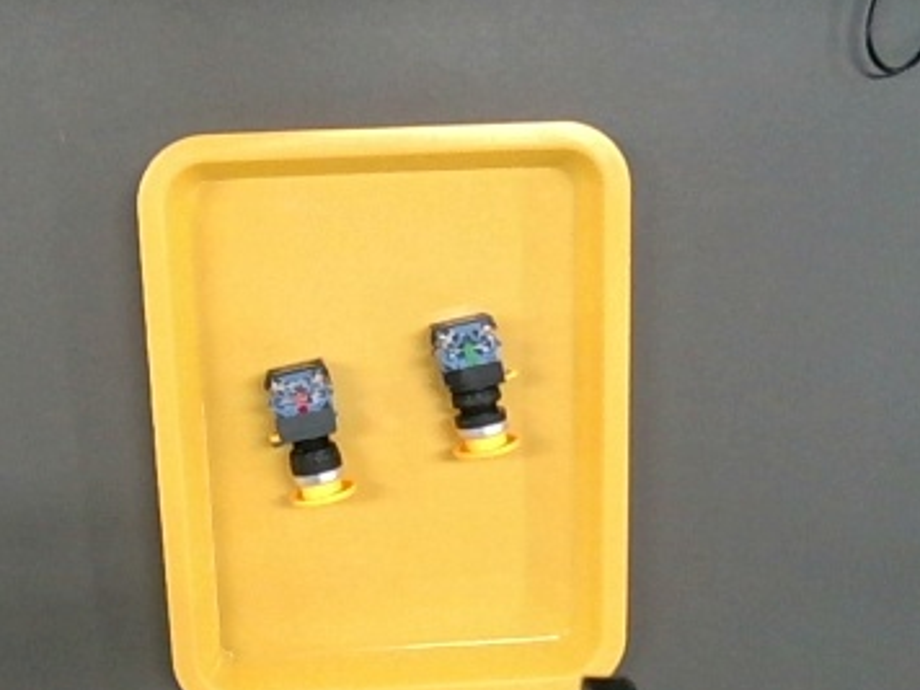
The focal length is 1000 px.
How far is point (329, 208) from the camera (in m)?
0.559
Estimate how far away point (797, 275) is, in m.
0.578
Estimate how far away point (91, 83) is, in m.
0.547
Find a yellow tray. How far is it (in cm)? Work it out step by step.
Pixel: (461, 582)
Endpoints: (155, 428), (625, 410)
Size in pixels = sqrt((625 - 155)^2 + (428 - 410)^2) = 470 px
Real size ≈ 26.2 cm
Depth = focal length * real size / size in pixels = 1000 * 26.2 / 470 = 55.7 cm
